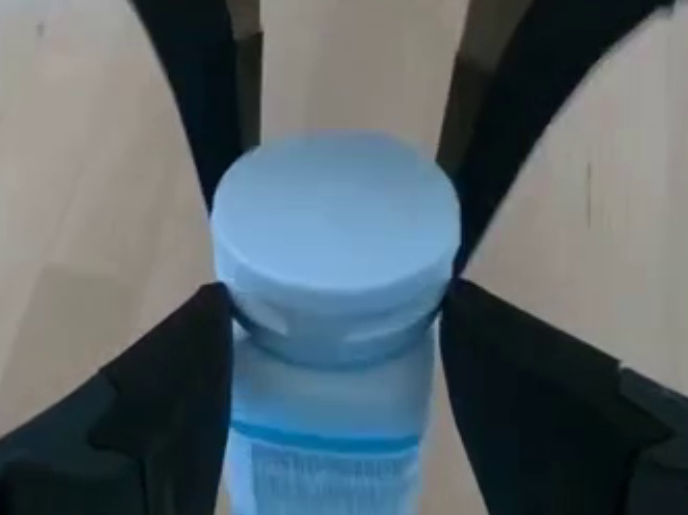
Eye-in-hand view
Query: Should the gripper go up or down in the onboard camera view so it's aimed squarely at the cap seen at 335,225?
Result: Up.
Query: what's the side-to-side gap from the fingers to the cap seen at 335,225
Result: Left by 3 mm.
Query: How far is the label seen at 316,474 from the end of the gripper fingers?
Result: 26 mm.
